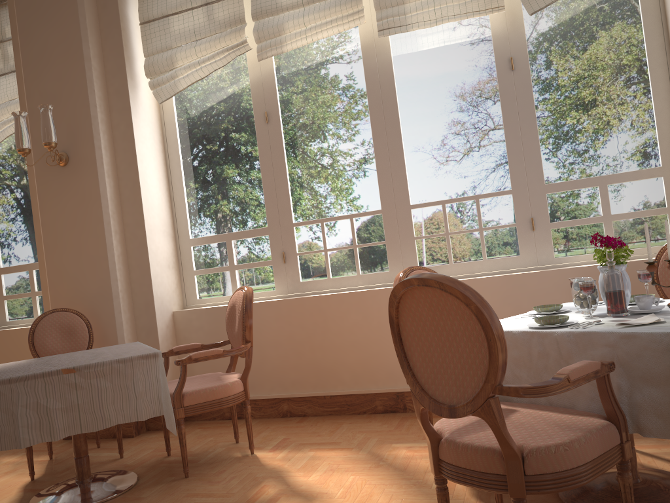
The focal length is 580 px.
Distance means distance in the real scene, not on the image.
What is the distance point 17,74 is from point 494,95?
345cm

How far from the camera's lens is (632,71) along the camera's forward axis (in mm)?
3379

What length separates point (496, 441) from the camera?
164cm

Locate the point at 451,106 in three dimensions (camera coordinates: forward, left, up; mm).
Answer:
(3706, -742, 971)

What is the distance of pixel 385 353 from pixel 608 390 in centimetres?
210

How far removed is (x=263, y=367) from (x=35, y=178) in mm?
2123

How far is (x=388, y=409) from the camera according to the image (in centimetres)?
372

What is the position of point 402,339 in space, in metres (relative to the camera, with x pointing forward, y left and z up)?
(1.76, -0.20, -0.25)

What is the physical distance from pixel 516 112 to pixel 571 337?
82.4 inches

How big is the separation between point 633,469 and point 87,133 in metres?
3.71

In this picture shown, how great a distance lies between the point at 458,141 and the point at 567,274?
1063 mm

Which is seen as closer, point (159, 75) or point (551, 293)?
point (551, 293)

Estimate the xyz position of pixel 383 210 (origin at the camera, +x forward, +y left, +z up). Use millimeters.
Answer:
(3853, -319, 318)

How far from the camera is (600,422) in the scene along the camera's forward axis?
1.69 metres

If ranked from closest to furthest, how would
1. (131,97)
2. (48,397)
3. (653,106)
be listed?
(48,397) → (653,106) → (131,97)

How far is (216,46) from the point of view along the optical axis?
396 centimetres

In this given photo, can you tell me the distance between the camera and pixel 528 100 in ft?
11.7

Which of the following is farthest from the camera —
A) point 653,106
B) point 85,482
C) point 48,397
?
point 653,106

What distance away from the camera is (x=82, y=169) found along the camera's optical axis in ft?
13.1

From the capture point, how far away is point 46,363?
2875 millimetres

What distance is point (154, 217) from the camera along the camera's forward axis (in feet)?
13.5

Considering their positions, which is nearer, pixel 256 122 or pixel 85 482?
pixel 85 482

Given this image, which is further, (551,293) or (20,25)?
(20,25)
